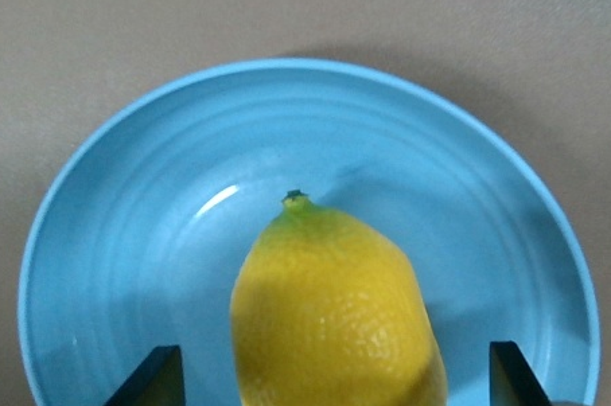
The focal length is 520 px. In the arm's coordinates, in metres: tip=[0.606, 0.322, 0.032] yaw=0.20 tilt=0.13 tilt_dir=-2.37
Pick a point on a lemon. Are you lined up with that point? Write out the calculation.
Lemon: pixel (335, 339)
Going straight down, the gripper lands at: (337, 350)
Offset right in the picture ≈ 0.005 m
Offset up in the picture ≈ 0.019 m
Picture right, in the arm's axes = (cos(yaw), sin(yaw)) = (cos(0.20), sin(0.20)) = (0.980, 0.199)
Picture up, in the arm's axes = (-sin(yaw), cos(yaw)) = (-0.199, 0.980)
Move = offset right × picture right + offset up × picture up = 0.005 × (0.980, 0.199) + 0.019 × (-0.199, 0.980) = (0.001, 0.020) m
Goal = tip + move = (0.606, 0.322) + (0.001, 0.020) = (0.607, 0.342) m
Distance to move = √(0.001² + 0.020²) = 0.02002 m
Lined up (within 0.02 m)? 0.02002 ≥ 0.02, so no
